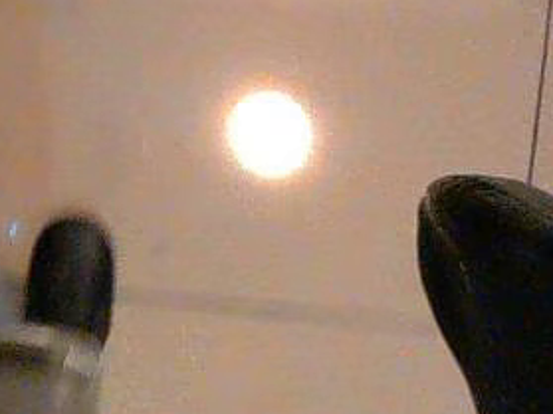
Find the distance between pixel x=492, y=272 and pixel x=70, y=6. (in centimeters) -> 56.7
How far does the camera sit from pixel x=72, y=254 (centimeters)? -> 61.4
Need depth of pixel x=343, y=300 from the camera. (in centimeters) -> 66.7
